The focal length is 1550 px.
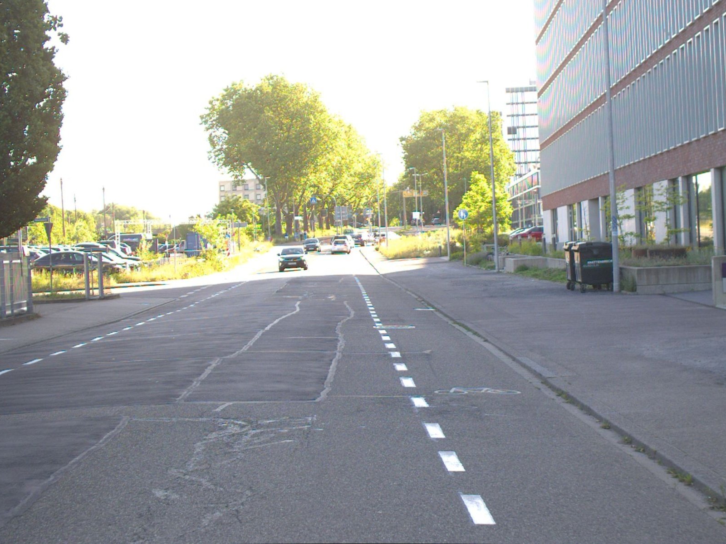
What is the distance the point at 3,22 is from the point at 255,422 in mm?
15720

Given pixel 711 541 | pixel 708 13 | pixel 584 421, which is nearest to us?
pixel 711 541

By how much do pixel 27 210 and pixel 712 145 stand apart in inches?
916

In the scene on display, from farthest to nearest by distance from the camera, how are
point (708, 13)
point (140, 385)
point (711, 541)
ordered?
1. point (708, 13)
2. point (140, 385)
3. point (711, 541)

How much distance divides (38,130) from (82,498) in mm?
45226

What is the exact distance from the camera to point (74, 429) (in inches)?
514

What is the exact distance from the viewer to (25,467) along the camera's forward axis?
10693mm

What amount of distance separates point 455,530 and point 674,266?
31.0 metres

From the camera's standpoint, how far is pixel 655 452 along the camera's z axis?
11517 millimetres

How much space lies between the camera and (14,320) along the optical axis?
120 ft

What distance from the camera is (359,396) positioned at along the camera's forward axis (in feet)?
50.4

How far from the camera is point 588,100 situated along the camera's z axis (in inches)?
3102

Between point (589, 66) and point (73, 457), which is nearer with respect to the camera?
point (73, 457)

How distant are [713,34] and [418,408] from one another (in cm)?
3268

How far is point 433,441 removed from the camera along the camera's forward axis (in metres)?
12.0

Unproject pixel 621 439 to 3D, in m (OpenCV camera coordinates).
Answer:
(2.04, 1.32, 12.30)

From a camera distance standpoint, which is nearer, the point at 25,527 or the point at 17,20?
the point at 25,527

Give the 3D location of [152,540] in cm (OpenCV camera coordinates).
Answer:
(-109, 138, 801)

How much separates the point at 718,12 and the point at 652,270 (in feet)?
30.9

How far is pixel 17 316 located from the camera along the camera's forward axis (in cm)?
3744

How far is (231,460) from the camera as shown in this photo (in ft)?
35.8

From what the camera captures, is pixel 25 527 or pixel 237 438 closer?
pixel 25 527

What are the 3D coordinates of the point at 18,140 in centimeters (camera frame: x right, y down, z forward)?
(-1172, -445, 5283)
